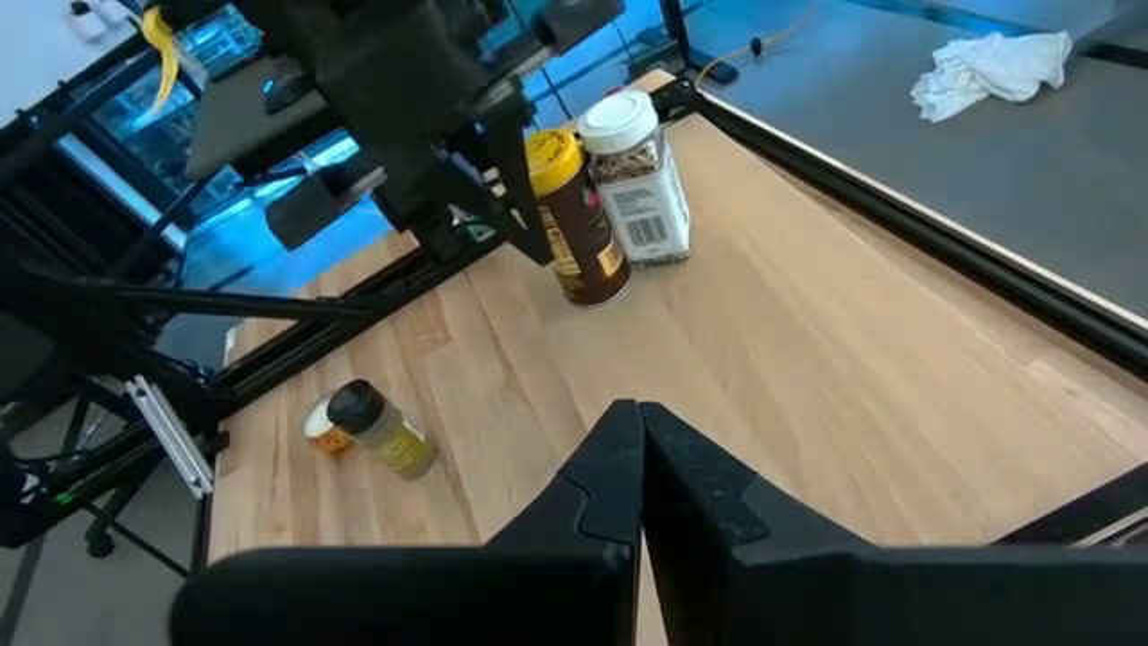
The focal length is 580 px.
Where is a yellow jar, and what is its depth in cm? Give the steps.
Location: (578, 228)
Edges: (538, 131), (604, 301)
Size in pixels = sqrt((604 - 538)^2 + (301 - 131)^2) = 182 px
Actual size ≈ 11.6 cm
Depth = focal length * actual size / size in pixels = 580 * 11.6 / 182 = 37.0 cm
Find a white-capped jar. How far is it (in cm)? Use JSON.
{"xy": [639, 176], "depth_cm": 34.1}
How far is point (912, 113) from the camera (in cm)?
180.0
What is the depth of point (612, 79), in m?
2.563
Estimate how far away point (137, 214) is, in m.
2.720
